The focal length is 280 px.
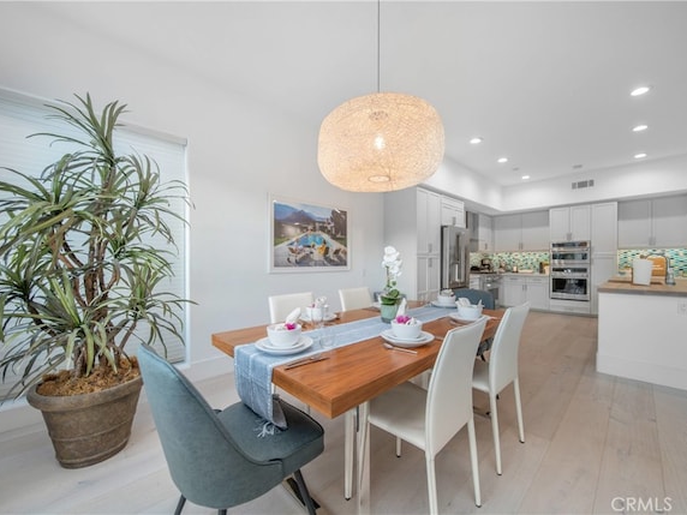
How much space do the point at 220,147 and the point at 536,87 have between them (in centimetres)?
317

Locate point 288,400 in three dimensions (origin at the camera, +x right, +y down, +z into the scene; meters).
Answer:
(-0.48, 1.23, 2.42)

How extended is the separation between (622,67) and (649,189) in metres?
3.73

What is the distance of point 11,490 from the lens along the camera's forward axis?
55.7 inches

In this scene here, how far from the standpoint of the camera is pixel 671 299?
2.70 meters

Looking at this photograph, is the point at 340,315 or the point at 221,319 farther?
the point at 221,319

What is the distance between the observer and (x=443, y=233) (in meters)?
4.74

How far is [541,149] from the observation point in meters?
4.37

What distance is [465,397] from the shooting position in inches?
54.6

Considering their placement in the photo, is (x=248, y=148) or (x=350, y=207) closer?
(x=248, y=148)

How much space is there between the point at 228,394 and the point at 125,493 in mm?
1020

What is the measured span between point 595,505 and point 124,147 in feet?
12.7

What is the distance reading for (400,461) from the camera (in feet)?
5.50

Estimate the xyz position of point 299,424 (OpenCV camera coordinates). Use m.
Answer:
(-0.20, 0.75, 1.27)

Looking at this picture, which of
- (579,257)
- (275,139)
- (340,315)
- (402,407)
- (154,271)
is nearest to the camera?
(402,407)

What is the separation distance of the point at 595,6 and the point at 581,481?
2.92 metres

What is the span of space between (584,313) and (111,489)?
7235mm

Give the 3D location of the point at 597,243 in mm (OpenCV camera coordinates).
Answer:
(4902, -282, 5511)

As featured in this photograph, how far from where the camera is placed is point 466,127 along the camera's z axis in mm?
3624

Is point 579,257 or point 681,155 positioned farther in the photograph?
point 579,257

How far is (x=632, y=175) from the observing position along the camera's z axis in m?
5.06

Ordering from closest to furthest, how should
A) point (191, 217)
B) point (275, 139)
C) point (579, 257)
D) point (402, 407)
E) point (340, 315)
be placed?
point (402, 407), point (340, 315), point (191, 217), point (275, 139), point (579, 257)

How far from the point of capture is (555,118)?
11.2ft
